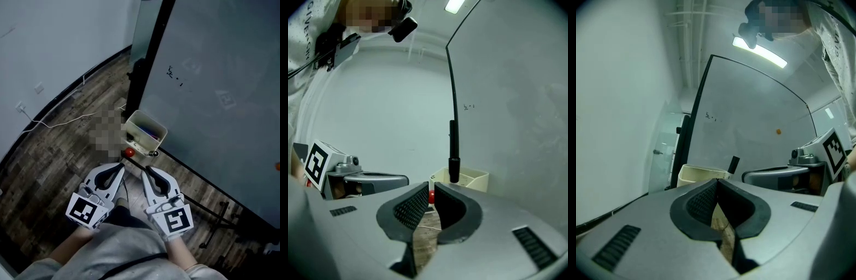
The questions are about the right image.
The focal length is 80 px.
distance camera to the bin located at <699, 174>: 21.5 cm
viewer distance to the spot at pixel <673, 144>: 233.6 cm
more distant of the spot at pixel <788, 105> / the spot at pixel <713, 170>: The spot at pixel <788, 105>
farther one between the spot at pixel <697, 185> and the spot at pixel <728, 146>: The spot at pixel <728, 146>
range the spot at pixel <788, 105> to the bin located at <699, 174>: 78.6 cm
the spot at pixel <690, 101> vs the spot at pixel <757, 73> closest: The spot at pixel <757, 73>
